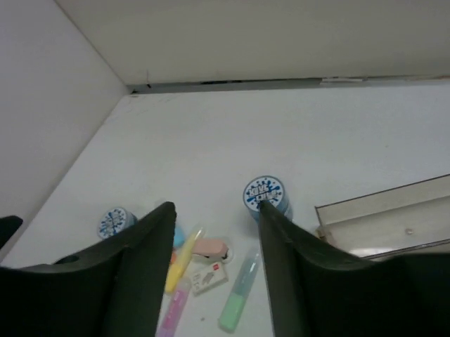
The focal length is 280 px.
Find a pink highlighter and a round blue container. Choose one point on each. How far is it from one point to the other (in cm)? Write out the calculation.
Pink highlighter: at (177, 298), depth ~ 43.4 cm
Round blue container: at (264, 187), depth ~ 41.4 cm
Difference across the image ~ 22.1 cm
Depth difference = 43.4 - 41.4 = 2.0 cm
Distance = sqrt(difference across the image**2 + depth difference**2) = sqrt(22.1**2 + 2.0**2) = 22.2 cm
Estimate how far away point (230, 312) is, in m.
0.395
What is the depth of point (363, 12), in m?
0.488
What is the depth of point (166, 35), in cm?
67.9
